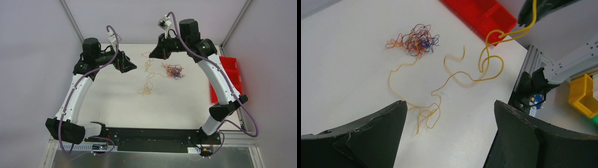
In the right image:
Pixel (524, 79) appears at a camera distance of 0.666m.
The depth of pixel (448, 87) is 0.523m.
From the lens, pixel (312, 16) is about 0.449m away.
Of pixel (554, 103) and pixel (342, 16), the camera is closer to pixel (342, 16).
Between pixel (527, 84) and pixel (524, 79), the distance is 0.067m.
